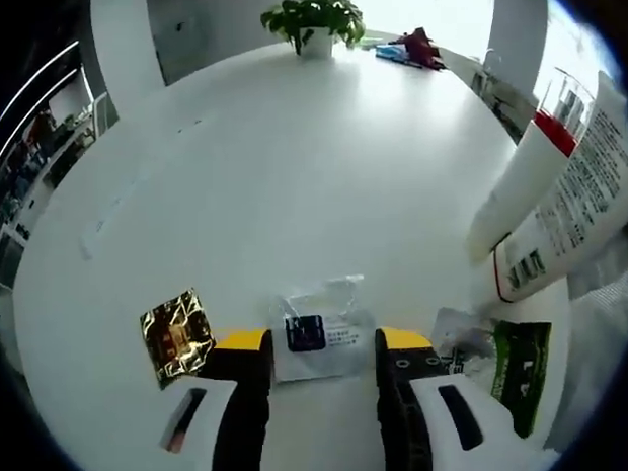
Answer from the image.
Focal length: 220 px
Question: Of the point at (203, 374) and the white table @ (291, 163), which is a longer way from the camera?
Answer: the white table @ (291, 163)

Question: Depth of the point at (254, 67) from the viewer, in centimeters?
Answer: 51.3cm

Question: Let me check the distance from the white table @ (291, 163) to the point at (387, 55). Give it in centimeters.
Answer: 86.9cm

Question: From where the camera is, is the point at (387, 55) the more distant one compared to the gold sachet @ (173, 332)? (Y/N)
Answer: Y

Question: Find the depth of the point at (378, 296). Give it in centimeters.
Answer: 13.5cm

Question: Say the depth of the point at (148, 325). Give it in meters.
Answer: 0.119m

